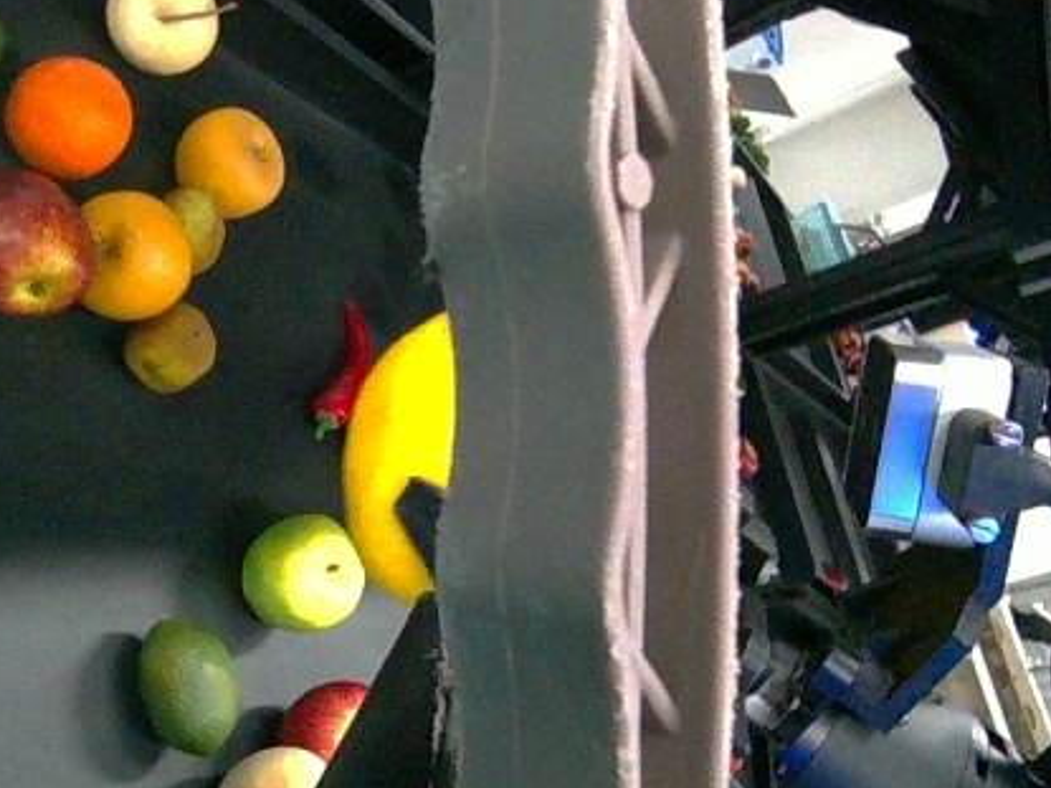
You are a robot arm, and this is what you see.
If this picture were rotated 180 degrees, would the orange at (69, 112) end up to the left or right of the red fruit at (317, 720)?
Right
Measuring x from the photo's centre, increasing to the right, is the orange at (69, 112)'s horizontal error negative or positive?
Negative
